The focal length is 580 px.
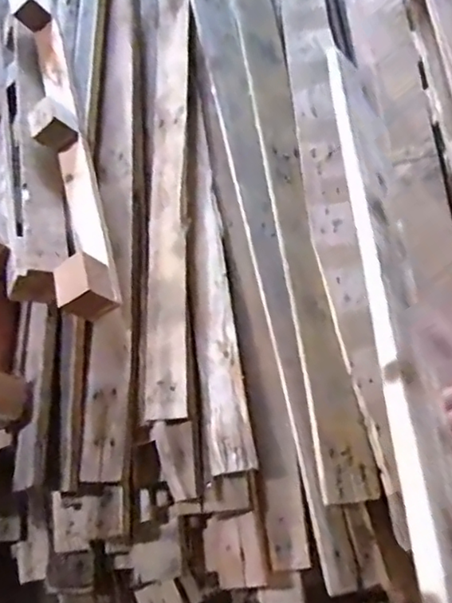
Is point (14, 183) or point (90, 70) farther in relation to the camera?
point (90, 70)

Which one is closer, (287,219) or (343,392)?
(343,392)

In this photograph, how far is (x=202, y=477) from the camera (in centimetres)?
90.2

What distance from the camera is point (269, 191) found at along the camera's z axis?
1.074m

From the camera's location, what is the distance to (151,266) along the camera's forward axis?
1.020 meters

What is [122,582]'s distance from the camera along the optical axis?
103.7 cm

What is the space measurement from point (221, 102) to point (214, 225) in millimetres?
265

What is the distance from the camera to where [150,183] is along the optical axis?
1.087 meters

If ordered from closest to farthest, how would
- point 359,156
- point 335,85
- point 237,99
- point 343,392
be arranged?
point 359,156
point 343,392
point 335,85
point 237,99

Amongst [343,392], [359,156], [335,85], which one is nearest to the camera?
[359,156]

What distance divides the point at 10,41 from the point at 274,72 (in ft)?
2.279

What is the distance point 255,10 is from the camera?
4.027 feet

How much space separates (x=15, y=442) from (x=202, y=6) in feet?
3.130

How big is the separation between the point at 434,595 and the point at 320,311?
611 millimetres

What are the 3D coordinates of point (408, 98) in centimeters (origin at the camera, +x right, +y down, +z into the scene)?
(33.7, -37.4, 105.6)

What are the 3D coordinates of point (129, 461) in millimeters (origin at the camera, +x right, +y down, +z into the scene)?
(-157, 260, 942)

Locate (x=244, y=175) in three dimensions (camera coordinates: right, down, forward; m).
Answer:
(0.035, -0.240, 1.086)

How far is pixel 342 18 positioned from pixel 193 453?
0.935 m

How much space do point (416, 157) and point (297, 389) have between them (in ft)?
1.553

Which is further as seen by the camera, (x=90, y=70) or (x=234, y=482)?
(x=90, y=70)

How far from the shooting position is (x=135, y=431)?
94.6 centimetres

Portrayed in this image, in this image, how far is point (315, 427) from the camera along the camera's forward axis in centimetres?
91.2

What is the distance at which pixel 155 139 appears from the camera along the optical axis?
1.130 m
